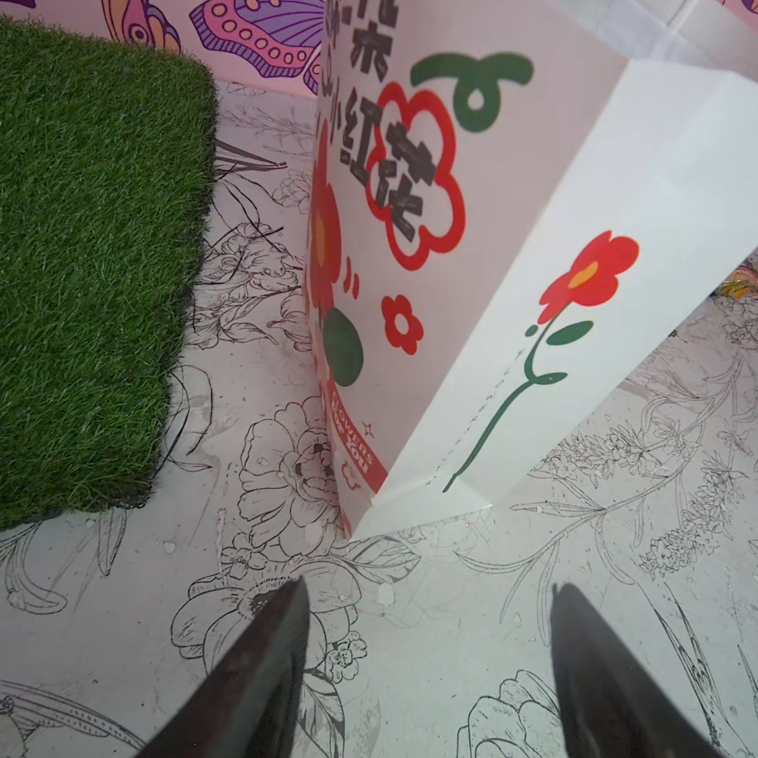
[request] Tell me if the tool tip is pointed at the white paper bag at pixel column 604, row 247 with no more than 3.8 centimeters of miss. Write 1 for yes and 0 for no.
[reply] 0
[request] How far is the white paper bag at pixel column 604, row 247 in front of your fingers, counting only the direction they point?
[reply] It's 6.6 centimeters.
